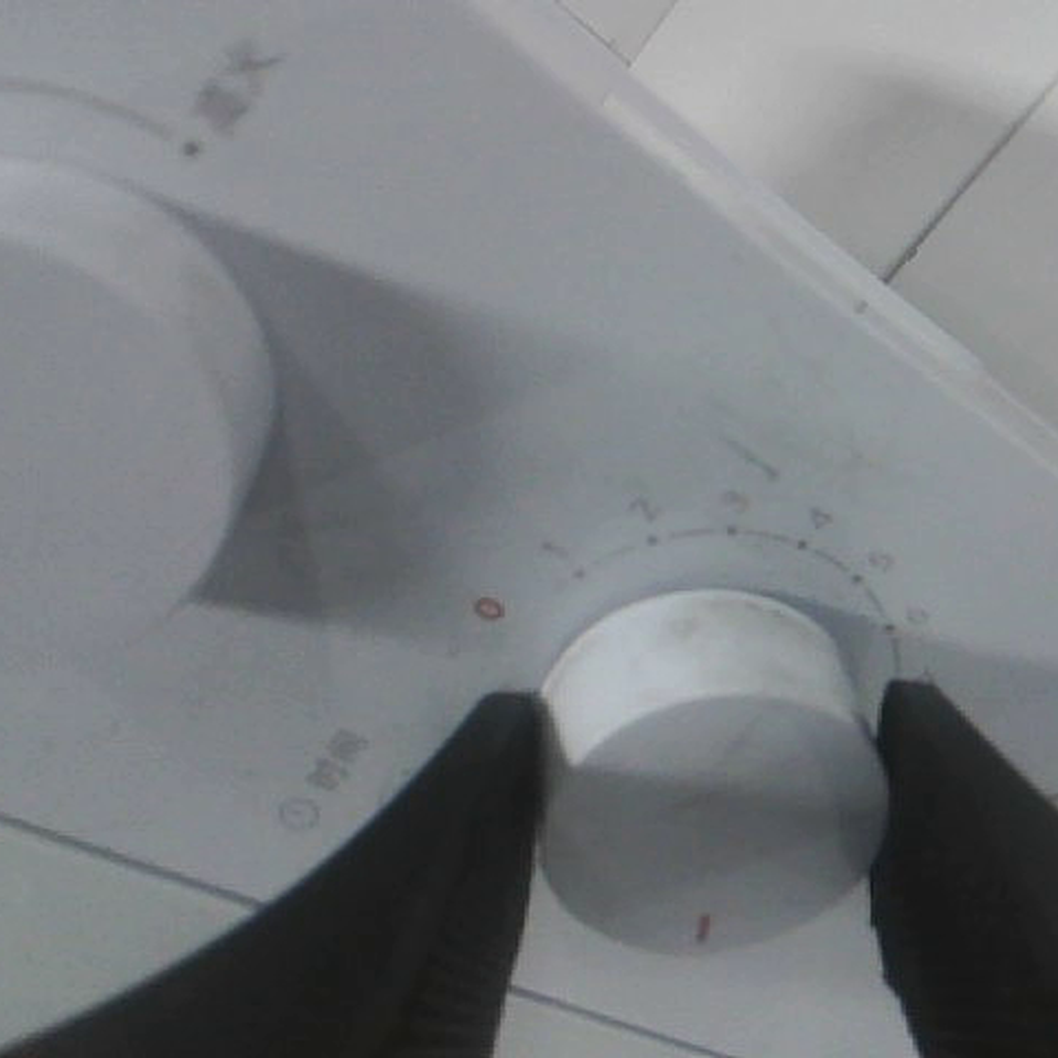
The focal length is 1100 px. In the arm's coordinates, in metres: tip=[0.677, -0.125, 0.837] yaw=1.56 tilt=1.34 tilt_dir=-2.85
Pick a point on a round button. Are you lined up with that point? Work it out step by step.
Round button: at (131, 391)
Spot straight below the gripper: (694, 770)
Offset right in the picture ≈ 0.014 m, after correcting for the viewing angle (in raw pixels, the point is left of the landing spot)
Offset up in the picture ≈ -0.001 m
Picture right, in the arm's axes = (cos(yaw), sin(yaw)) = (cos(1.56), sin(1.56)) = (0.011, 1.000)
Picture up, in the arm's axes = (-sin(yaw), cos(yaw)) = (-1.000, 0.011)
Move = offset right * picture right + offset up * picture up = 0.014 * (0.011, 1.000) + (-0.001) * (-1.000, 0.011) = (0.001, 0.014) m
New position = tip + move = (0.677, -0.125) + (0.001, 0.014) = (0.678, -0.111) m
Distance to move = sqrt(0.001^2 + 0.014^2) = 0.014 m
Lined up (within 0.02 m)? 0.014 < 0.02, so yes
